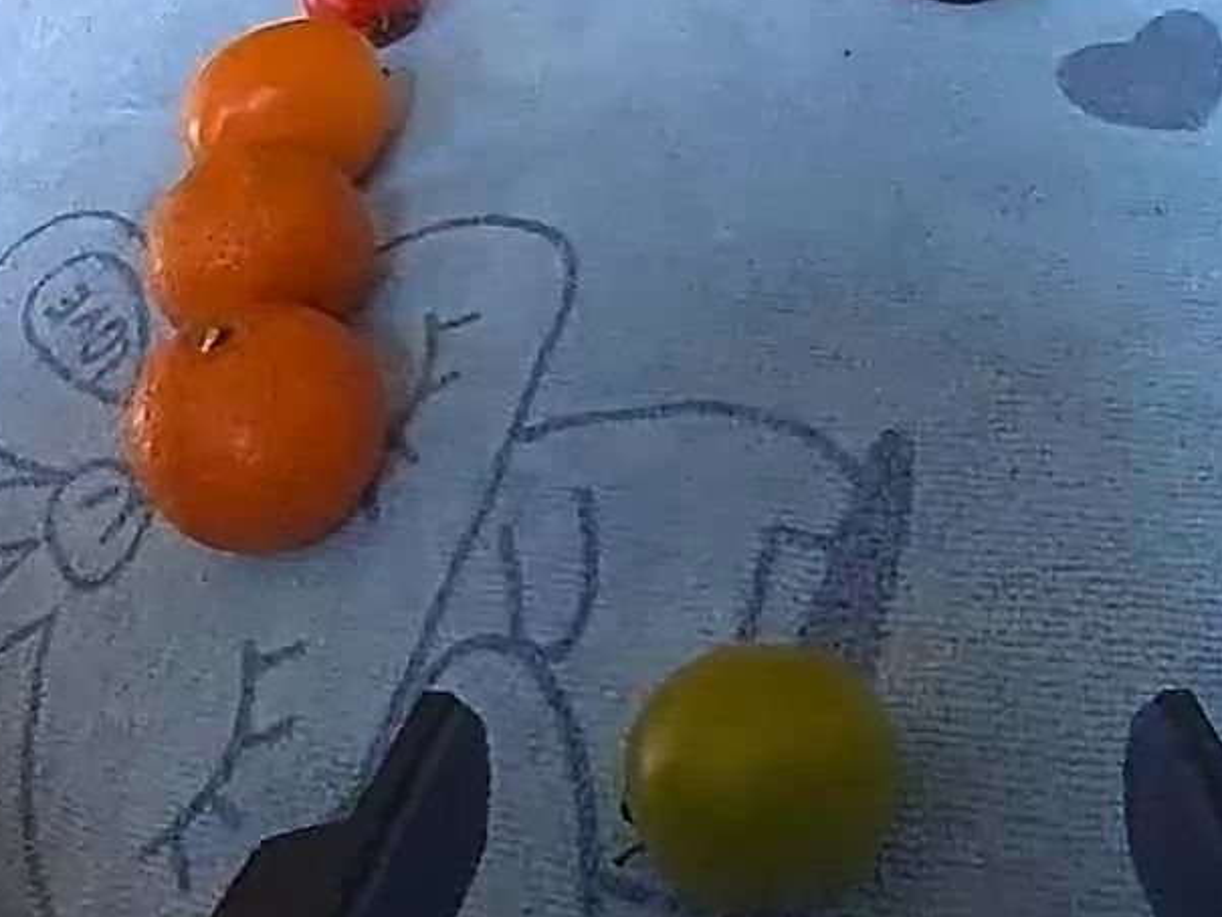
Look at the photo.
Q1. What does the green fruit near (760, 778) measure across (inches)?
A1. 1.1 inches

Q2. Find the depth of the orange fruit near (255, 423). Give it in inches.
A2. 6.3 inches

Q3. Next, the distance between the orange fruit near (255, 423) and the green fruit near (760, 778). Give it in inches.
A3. 3.5 inches

